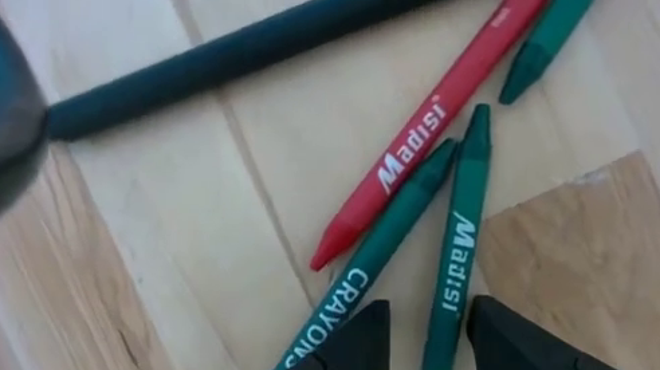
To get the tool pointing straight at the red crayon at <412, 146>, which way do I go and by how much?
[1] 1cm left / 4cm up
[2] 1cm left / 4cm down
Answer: [1]
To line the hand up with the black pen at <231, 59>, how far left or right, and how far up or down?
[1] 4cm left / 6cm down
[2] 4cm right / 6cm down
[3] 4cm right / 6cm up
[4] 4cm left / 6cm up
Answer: [4]
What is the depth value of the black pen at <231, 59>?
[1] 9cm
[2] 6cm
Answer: [1]
